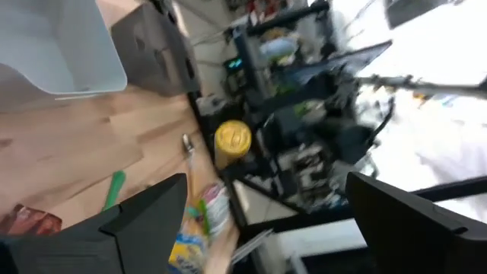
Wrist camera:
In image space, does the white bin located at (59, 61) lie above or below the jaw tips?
Above.
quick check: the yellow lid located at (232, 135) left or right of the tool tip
Left.
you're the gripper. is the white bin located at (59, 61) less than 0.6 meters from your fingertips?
Yes.
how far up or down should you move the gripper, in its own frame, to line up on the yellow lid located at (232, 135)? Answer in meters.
Down: 0.056 meters.
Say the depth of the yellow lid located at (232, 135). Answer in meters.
About 0.338 meters.
